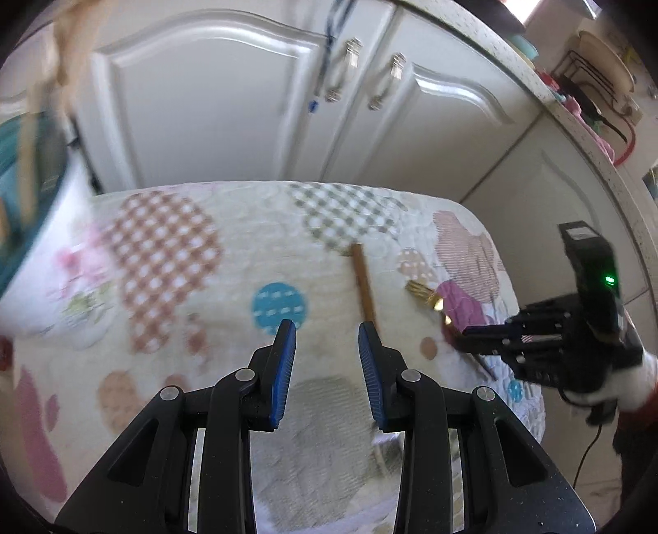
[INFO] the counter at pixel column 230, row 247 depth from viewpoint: 7.7 inches.
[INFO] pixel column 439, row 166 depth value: 19.9 inches.
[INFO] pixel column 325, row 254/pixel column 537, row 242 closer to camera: Pixel column 325, row 254.
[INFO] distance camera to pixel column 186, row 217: 7.6 inches.
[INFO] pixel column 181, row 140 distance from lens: 12.2 inches.
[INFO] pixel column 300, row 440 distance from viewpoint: 5.7 inches.
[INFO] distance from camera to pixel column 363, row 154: 17.4 inches.
